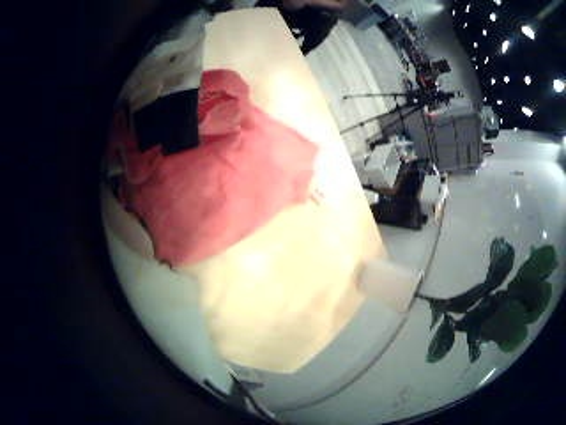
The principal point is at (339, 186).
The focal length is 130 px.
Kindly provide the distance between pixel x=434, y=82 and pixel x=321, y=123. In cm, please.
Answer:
Approximately 474.8 cm.
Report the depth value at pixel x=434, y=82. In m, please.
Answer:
2.698 m.
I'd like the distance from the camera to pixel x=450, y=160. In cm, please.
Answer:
About 148.3 cm from the camera.
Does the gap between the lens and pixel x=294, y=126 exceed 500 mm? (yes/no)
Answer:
no
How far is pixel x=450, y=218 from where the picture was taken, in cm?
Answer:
Roughly 104.8 cm from the viewpoint.
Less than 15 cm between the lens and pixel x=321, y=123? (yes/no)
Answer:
no
